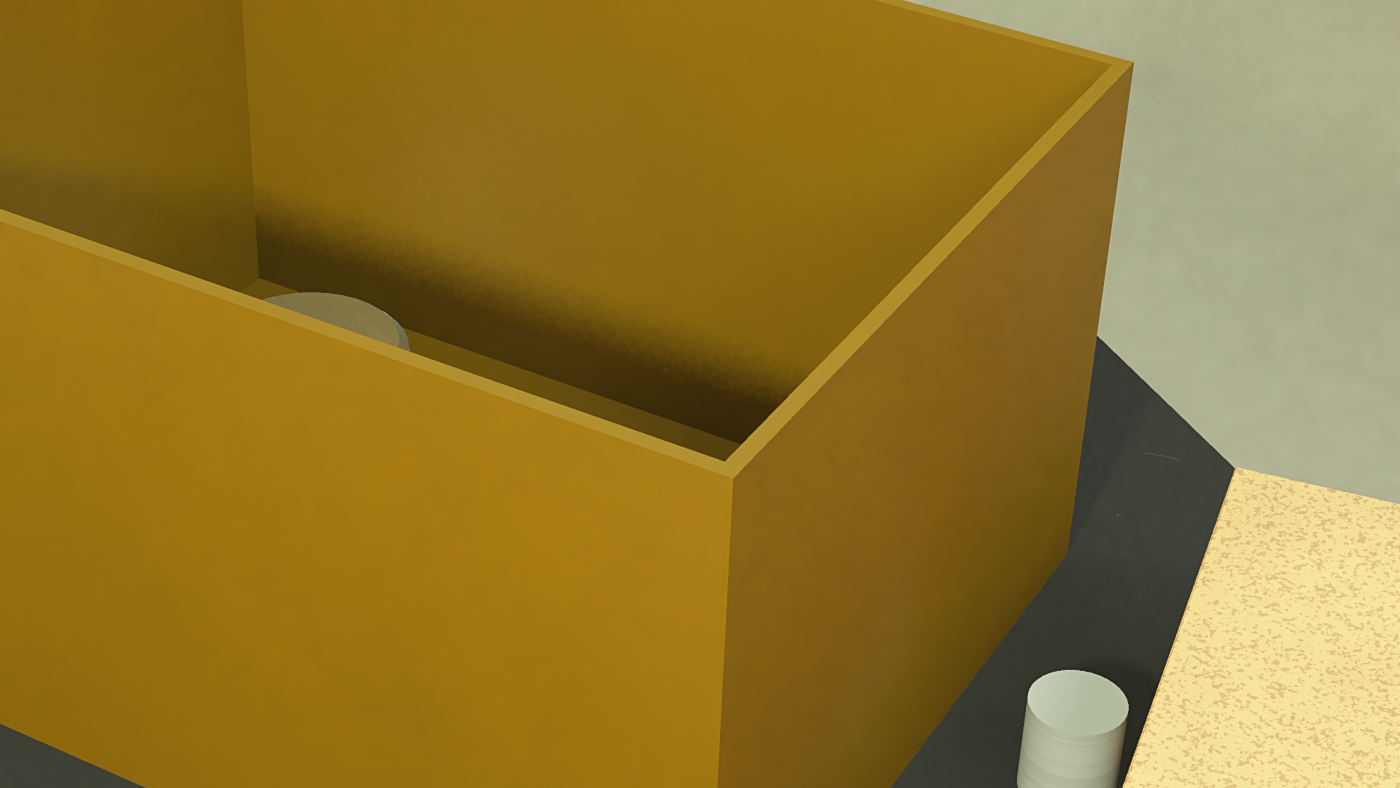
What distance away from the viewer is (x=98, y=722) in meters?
0.983

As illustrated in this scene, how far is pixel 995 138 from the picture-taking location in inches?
40.79

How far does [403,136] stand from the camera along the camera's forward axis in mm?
1182

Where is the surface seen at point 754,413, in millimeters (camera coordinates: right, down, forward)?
(23, 8, 1160)

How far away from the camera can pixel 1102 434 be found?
1192 millimetres

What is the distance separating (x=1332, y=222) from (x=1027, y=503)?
2.218 meters

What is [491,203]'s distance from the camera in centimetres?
117.6

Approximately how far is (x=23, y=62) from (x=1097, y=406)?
47.2 cm

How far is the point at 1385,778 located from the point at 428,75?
50.2 centimetres

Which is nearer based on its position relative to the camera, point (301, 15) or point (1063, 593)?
point (1063, 593)

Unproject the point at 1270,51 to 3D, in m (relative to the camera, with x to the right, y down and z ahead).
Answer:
(0.719, -0.432, 3.525)

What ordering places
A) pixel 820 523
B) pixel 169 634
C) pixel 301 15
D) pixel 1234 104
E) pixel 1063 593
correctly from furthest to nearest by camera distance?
pixel 1234 104, pixel 301 15, pixel 1063 593, pixel 169 634, pixel 820 523

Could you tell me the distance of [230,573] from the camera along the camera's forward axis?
35.72 inches

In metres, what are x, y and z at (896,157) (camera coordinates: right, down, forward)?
(0.075, -0.090, 1.062)

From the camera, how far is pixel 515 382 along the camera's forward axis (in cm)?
120.4

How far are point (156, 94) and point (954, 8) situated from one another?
2.528m

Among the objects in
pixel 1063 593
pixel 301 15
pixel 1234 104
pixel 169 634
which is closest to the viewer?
pixel 169 634

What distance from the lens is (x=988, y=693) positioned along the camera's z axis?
1047mm

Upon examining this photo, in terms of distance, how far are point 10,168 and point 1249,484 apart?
19.18 inches

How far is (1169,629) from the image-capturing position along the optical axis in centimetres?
108.3

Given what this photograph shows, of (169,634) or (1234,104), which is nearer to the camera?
(169,634)

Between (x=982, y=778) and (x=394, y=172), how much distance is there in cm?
37.8

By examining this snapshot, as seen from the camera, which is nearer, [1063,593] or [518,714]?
[518,714]
